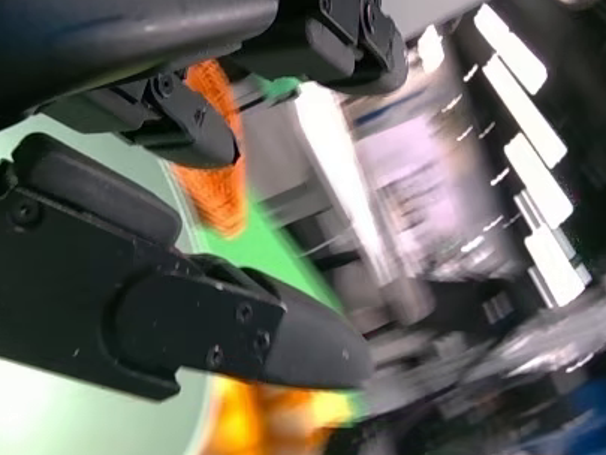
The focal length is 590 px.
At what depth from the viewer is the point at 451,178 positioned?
5378 mm

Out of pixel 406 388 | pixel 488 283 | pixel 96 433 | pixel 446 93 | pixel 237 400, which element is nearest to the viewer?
pixel 96 433

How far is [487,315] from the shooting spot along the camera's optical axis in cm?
216.1

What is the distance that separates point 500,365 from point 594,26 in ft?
9.889

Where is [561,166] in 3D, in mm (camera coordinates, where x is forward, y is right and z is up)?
(5223, 2297, 542)

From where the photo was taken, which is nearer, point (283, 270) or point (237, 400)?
point (237, 400)

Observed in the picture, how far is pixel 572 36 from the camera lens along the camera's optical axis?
4628 millimetres

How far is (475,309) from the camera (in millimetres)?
2164

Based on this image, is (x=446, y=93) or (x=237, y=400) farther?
(x=446, y=93)

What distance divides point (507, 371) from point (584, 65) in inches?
120.71

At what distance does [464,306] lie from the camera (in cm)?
216.8

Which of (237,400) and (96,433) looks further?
(237,400)

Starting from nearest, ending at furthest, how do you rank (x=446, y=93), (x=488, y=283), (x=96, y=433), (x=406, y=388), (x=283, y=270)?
(x=96, y=433), (x=283, y=270), (x=488, y=283), (x=406, y=388), (x=446, y=93)

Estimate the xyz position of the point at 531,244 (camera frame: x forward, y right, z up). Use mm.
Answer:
(5203, 2005, -145)

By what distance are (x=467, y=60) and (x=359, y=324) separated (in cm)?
389.8

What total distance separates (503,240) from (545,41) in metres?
1.752

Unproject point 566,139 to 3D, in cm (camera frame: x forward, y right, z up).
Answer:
(519.3, 233.2, 77.9)

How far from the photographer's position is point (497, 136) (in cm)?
530.6

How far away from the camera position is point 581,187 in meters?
5.201

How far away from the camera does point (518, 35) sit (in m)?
5.179

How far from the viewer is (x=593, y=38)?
14.444 feet

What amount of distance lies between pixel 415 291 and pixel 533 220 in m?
3.554

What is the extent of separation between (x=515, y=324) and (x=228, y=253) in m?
1.743
